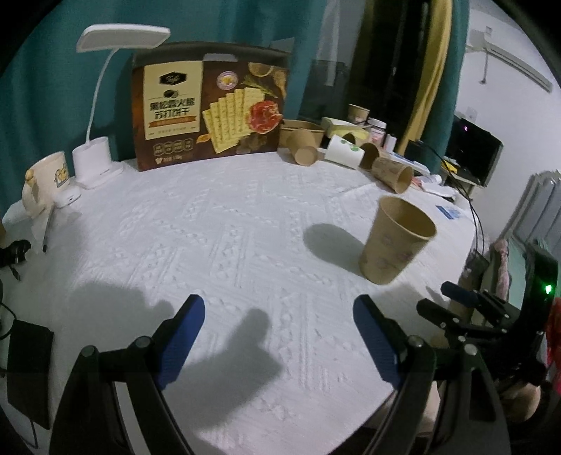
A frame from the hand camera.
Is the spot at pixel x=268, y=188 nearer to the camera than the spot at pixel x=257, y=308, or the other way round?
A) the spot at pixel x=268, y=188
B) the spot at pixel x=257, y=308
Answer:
B
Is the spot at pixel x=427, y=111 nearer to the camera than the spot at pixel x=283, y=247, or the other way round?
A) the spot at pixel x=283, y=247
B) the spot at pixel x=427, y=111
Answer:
A
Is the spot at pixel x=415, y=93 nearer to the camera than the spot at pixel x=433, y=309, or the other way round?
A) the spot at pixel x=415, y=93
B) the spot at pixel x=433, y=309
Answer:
B
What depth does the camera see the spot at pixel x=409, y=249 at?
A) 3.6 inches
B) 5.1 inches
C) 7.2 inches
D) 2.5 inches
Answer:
C
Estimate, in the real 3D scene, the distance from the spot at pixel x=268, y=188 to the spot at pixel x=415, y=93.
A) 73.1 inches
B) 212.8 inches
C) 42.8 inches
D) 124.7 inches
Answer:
C
